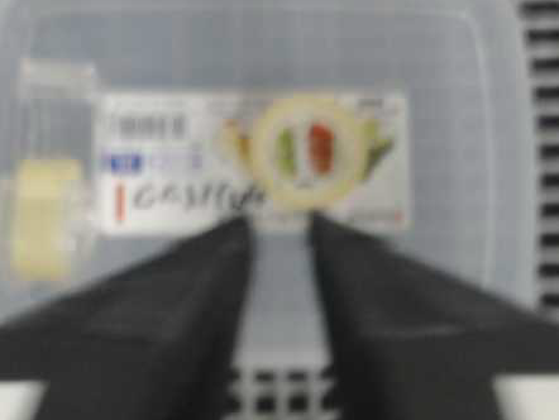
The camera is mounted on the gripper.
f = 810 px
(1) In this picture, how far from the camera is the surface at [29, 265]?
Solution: 25.0 cm.
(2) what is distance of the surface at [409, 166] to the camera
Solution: 29.6 cm.
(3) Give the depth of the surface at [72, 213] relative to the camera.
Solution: 26.4 cm.
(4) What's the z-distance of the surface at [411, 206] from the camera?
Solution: 29.5 cm.
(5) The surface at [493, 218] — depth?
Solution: 29.5 cm.
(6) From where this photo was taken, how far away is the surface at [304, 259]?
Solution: 29.3 cm.
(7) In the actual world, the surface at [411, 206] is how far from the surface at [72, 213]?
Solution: 12.0 cm.
